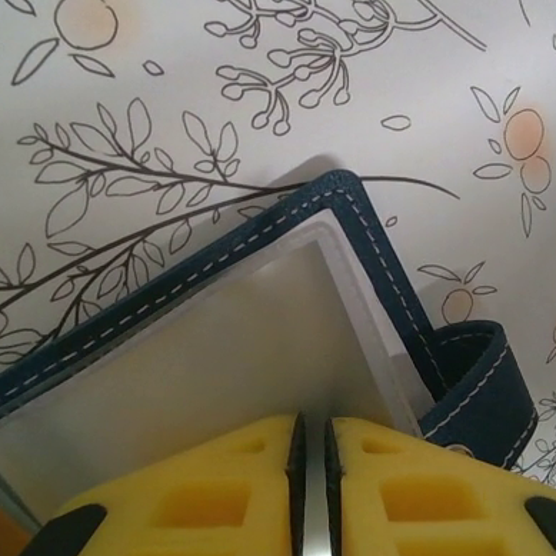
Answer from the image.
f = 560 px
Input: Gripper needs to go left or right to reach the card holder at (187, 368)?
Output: Left.
